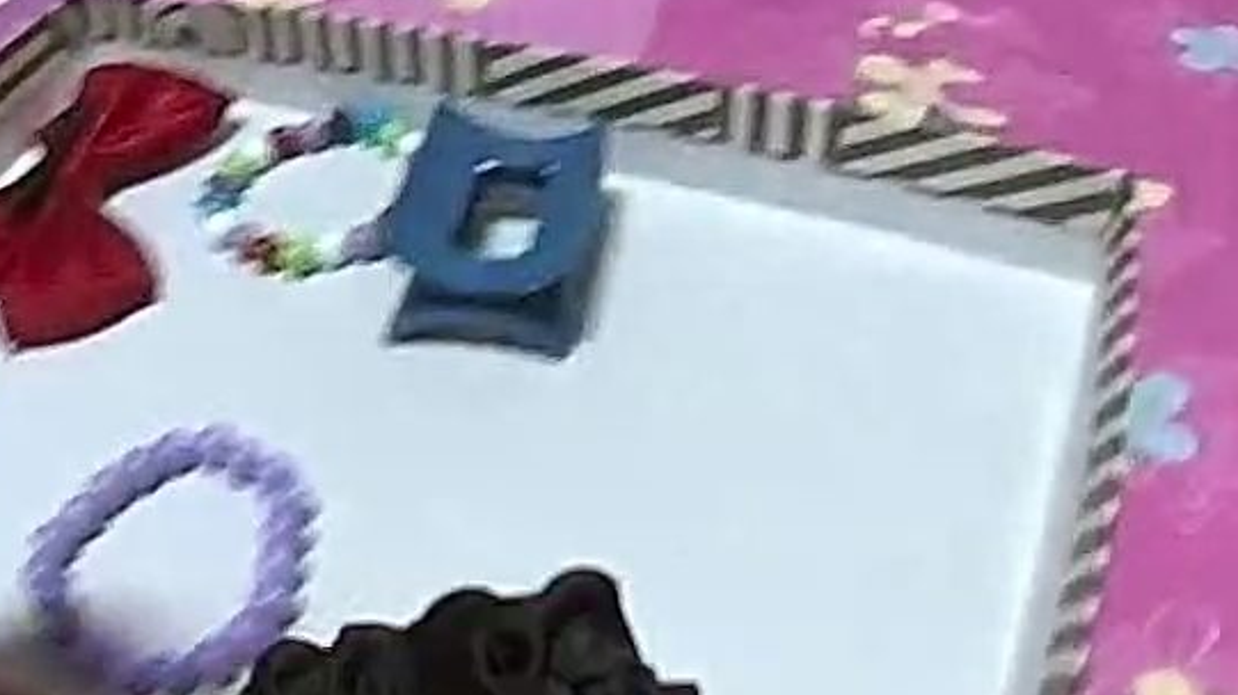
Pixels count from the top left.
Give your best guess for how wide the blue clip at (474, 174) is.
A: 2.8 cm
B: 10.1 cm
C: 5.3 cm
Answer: C: 5.3 cm
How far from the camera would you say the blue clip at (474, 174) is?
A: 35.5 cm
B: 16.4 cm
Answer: A: 35.5 cm
